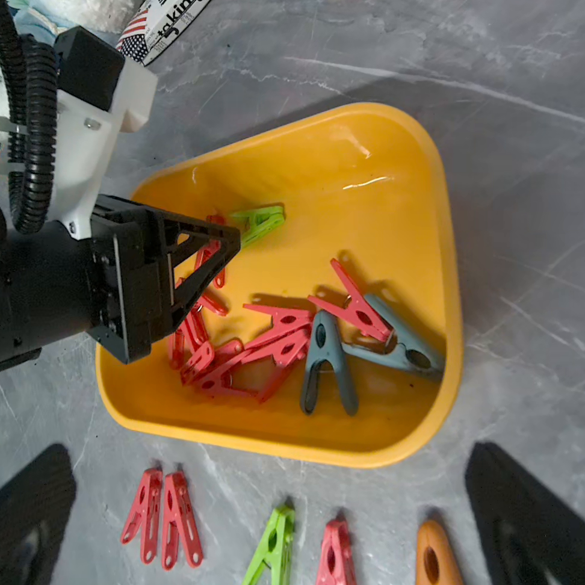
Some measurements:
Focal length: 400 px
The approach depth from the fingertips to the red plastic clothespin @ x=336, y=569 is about 5.8 cm.
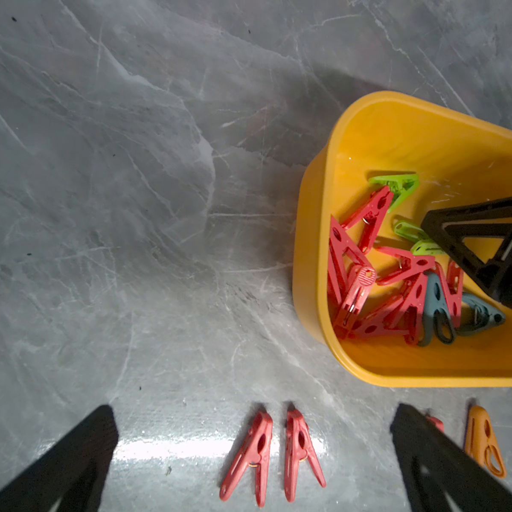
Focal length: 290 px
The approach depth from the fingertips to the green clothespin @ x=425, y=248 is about 15.8 cm.
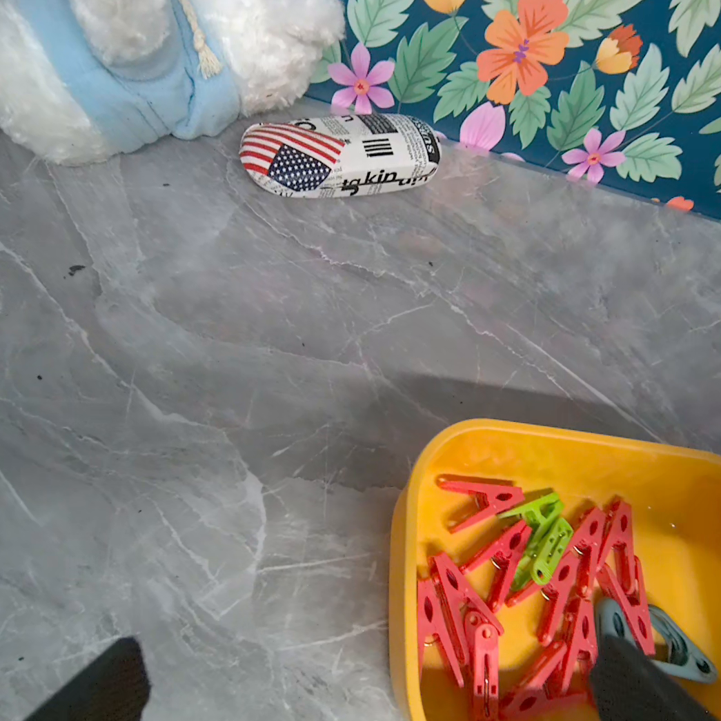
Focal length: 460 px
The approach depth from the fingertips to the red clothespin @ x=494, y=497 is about 17.3 cm.
